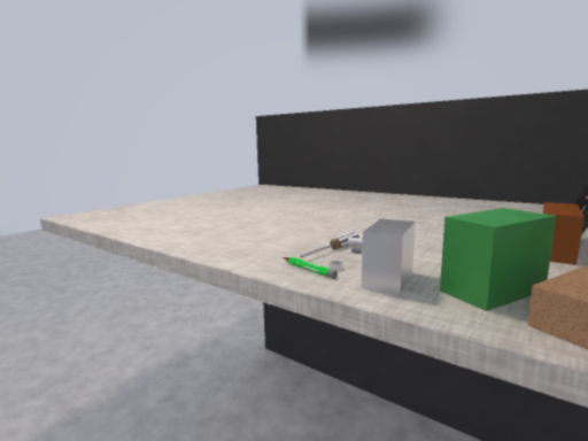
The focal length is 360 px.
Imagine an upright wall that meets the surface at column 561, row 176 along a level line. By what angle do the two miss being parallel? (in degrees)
about 0 degrees
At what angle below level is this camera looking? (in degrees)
about 12 degrees
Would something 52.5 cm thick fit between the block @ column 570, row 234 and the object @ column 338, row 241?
no
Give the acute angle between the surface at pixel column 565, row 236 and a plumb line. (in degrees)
about 0 degrees
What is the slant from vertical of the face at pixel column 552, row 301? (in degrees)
about 0 degrees
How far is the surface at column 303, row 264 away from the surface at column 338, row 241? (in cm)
about 10.0 cm
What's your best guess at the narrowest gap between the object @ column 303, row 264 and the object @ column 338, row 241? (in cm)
about 0.8 cm
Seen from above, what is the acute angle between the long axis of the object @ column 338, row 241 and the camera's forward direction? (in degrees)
about 42 degrees
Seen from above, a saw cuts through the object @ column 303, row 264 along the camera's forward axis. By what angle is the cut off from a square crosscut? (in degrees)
about 48 degrees
